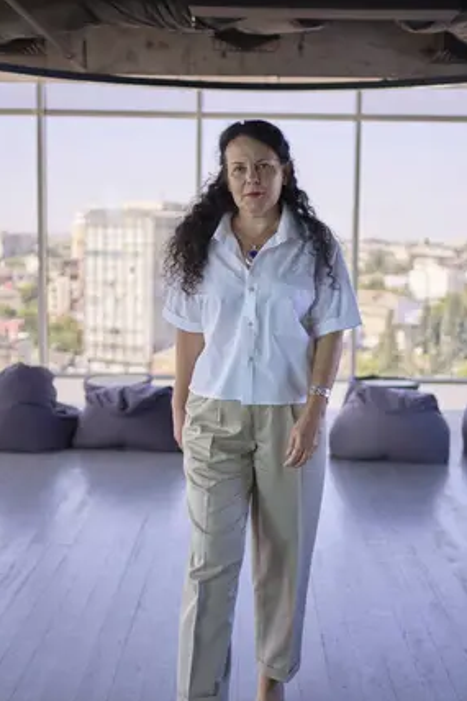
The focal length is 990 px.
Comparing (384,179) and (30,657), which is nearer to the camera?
(30,657)

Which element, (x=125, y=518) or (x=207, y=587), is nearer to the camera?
(x=207, y=587)

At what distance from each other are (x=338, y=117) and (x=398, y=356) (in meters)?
2.96

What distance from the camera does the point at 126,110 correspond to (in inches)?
441

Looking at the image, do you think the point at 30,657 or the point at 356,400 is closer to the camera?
the point at 30,657

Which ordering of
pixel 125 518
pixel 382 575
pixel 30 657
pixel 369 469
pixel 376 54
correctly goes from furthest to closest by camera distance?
pixel 376 54, pixel 369 469, pixel 125 518, pixel 382 575, pixel 30 657

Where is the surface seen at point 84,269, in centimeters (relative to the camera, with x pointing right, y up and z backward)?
(-179, 98, -1197)

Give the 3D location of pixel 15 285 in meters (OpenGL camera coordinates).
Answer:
(-2.59, 0.77, -11.81)

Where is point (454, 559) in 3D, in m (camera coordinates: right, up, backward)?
(1.01, -0.95, -4.49)

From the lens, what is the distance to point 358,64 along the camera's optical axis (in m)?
7.95

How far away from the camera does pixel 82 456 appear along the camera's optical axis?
6.74 metres

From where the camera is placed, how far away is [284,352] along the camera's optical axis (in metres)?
2.52

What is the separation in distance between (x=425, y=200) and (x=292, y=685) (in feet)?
30.3

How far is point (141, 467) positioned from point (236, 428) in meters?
4.01

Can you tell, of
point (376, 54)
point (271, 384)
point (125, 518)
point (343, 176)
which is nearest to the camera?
point (271, 384)

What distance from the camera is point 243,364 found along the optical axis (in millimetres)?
2494

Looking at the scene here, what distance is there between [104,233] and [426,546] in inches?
313

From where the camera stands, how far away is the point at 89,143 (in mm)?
11380

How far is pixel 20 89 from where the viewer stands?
11.0 metres

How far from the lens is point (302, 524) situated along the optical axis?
2589mm

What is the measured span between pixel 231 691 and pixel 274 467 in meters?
0.98

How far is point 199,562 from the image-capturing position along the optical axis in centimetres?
252

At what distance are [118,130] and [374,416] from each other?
5982mm
